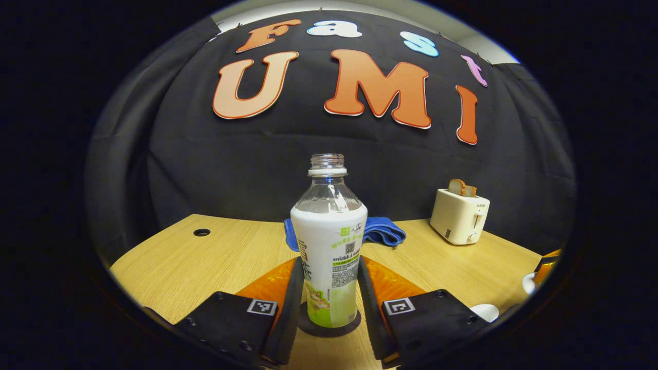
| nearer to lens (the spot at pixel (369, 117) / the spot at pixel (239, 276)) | the spot at pixel (239, 276) |
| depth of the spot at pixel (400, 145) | 50 cm |
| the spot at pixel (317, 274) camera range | 11 cm |
